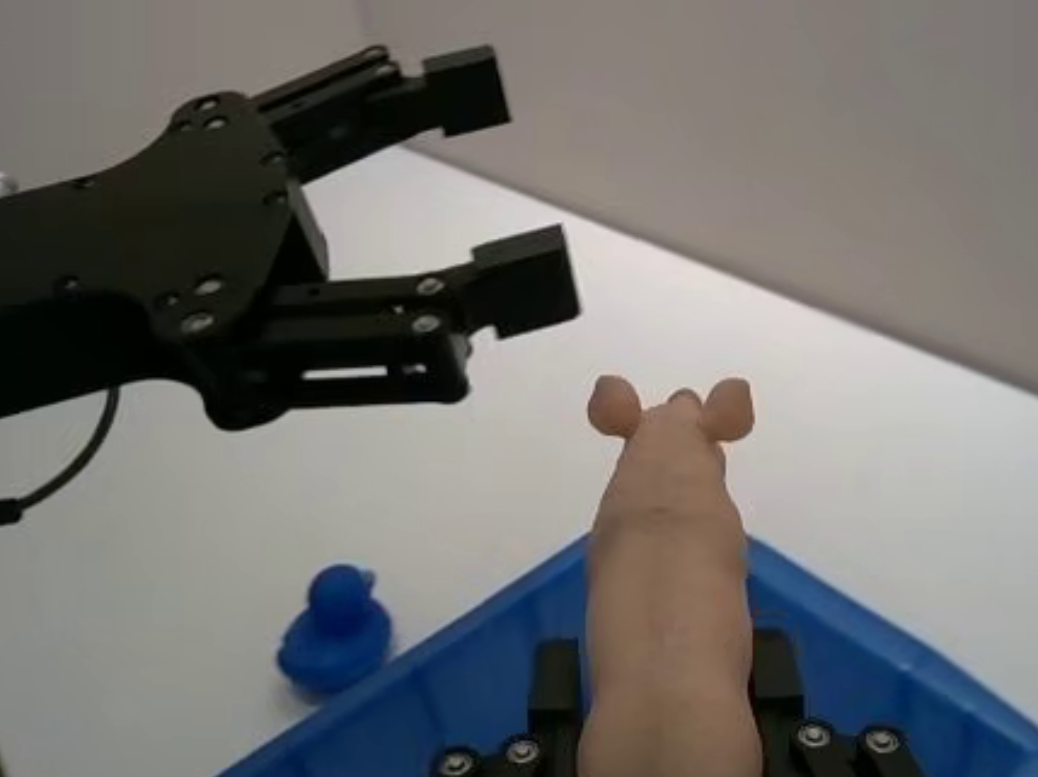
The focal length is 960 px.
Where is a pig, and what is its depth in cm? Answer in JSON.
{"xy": [669, 555], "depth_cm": 15.9}
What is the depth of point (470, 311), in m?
0.183
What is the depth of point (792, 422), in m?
0.523
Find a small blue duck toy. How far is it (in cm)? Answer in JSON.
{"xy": [337, 628], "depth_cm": 39.8}
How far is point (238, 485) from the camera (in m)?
0.531
